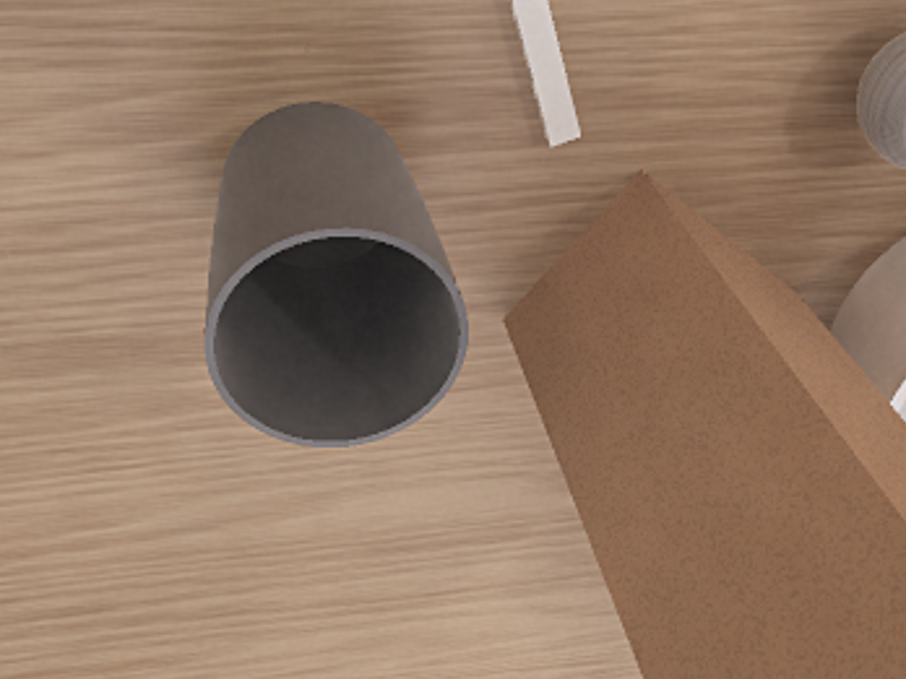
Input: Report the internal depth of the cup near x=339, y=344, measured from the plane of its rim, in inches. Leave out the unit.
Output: 3.0
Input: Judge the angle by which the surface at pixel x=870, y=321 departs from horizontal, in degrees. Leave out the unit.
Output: 76
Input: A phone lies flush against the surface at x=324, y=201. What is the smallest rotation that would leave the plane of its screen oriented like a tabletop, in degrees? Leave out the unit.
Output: 89
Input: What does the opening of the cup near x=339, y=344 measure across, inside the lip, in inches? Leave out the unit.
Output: 2.1
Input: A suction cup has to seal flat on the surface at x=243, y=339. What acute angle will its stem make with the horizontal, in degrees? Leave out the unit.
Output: 2
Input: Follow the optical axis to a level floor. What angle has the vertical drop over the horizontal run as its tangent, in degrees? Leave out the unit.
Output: 55
